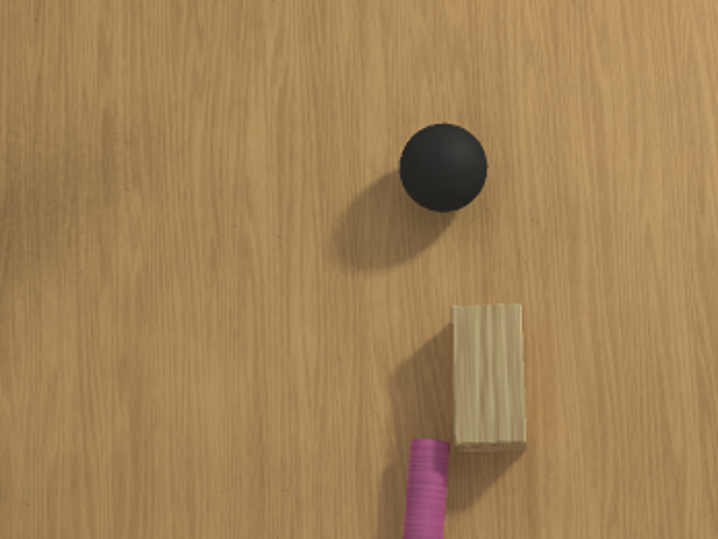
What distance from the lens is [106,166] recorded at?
99.4 cm

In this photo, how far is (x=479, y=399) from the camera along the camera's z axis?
0.89m

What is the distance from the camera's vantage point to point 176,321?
96.1 centimetres

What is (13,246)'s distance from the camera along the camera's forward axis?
98.7 centimetres

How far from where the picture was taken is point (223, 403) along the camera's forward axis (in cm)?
94.4

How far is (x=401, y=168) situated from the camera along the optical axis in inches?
36.52

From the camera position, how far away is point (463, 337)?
2.940ft

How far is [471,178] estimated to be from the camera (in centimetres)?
91.4
